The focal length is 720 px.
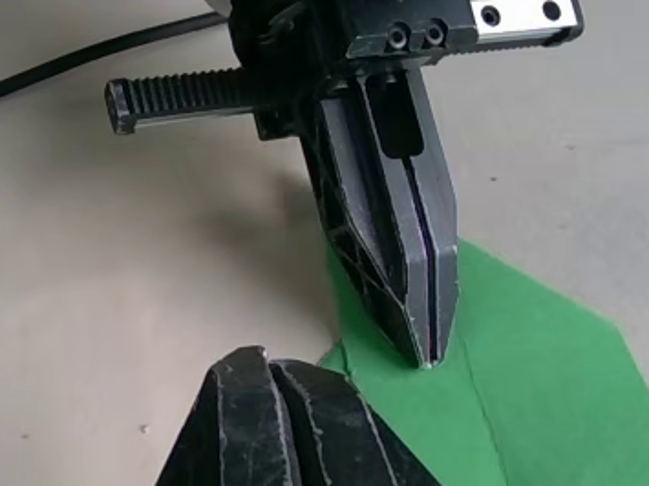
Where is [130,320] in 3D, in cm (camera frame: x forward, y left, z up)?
(18.4, 5.1, -2.1)

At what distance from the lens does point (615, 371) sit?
0.182 metres

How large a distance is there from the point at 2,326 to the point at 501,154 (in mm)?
158

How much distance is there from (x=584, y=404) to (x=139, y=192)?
13.5 centimetres

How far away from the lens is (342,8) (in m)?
0.159

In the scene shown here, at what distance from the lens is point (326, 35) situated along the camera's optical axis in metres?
0.165

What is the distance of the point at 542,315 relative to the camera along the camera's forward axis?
0.193m

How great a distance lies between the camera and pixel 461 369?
0.185 m

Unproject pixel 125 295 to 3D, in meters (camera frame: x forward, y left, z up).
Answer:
(0.190, 0.054, -0.014)

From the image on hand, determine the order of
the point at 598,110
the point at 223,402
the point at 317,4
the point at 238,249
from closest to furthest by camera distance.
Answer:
the point at 223,402, the point at 317,4, the point at 238,249, the point at 598,110

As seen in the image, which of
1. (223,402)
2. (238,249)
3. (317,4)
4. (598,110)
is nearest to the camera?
(223,402)

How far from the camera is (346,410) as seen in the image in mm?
75

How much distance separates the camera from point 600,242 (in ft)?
0.689

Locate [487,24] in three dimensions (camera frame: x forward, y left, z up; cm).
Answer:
(18.1, -3.8, 5.2)

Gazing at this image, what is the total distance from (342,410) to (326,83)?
113 millimetres

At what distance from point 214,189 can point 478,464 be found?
10.9 centimetres

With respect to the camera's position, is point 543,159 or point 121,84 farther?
point 543,159

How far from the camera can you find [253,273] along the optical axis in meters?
0.197

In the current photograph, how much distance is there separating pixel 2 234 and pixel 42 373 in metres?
0.052

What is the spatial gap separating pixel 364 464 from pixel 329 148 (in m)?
0.119

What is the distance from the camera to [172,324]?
0.184 metres

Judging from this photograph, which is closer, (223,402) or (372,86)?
(223,402)

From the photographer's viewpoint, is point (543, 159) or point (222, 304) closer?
point (222, 304)
